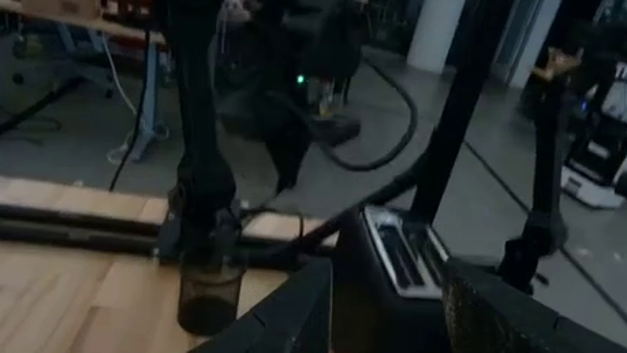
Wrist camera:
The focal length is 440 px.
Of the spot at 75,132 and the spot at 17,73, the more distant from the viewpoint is the spot at 17,73.
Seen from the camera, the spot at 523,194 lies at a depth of 3.90 m.
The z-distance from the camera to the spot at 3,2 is 2.64 m.
